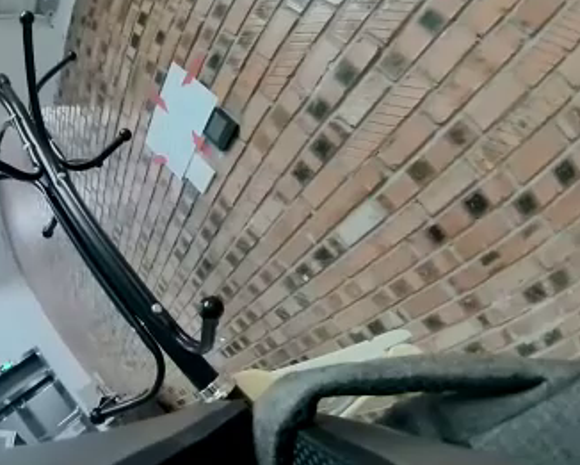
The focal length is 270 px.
The spot at <223, 41> sits 607 mm from the camera.
The camera is separated from the spot at <89, 314> by 1943 mm.
Of the spot at <93, 159> and the spot at <169, 32>, the one farther from the camera is the spot at <169, 32>.
The camera is separated from the spot at <100, 335> by 2014 mm.
The vector from the spot at <169, 32> to the spot at <232, 29> has a length of 233 mm.
The spot at <100, 335> and the spot at <93, 159> are 2442 mm apart.
The vector from the spot at <40, 421> to the spot at <223, 41> has a length of 5578 mm.
The spot at <232, 29> sits 586 mm from the camera.
